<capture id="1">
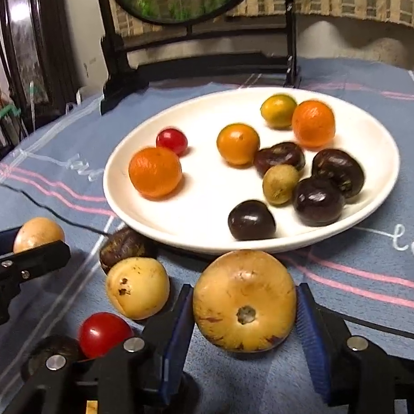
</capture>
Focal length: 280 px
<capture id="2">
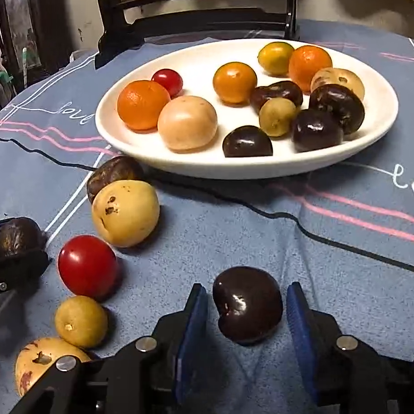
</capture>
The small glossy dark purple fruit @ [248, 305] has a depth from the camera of 0.103 m.
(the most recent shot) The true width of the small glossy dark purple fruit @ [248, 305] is 0.026 m.
